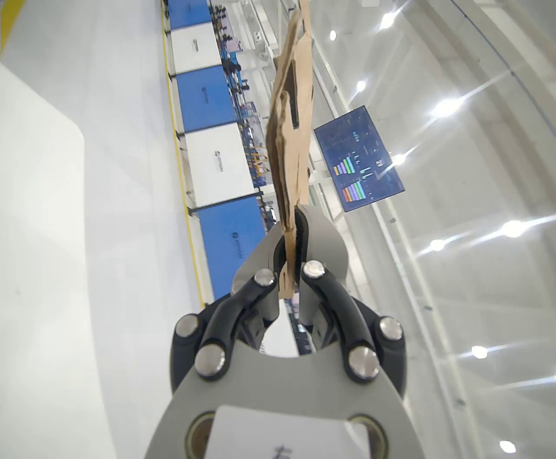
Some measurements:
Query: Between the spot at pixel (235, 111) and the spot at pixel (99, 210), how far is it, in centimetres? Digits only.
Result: 339
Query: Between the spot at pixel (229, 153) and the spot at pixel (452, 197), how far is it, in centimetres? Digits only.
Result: 381
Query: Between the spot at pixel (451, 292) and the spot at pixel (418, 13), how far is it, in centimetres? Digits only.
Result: 455
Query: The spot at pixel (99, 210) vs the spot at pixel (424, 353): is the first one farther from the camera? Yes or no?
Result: no
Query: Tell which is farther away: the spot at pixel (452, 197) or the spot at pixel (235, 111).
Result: spot at pixel (235, 111)
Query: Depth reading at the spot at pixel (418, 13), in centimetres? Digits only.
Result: 289
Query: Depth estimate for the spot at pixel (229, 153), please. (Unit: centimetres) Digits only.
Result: 380
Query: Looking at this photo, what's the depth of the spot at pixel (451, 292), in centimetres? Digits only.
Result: 362
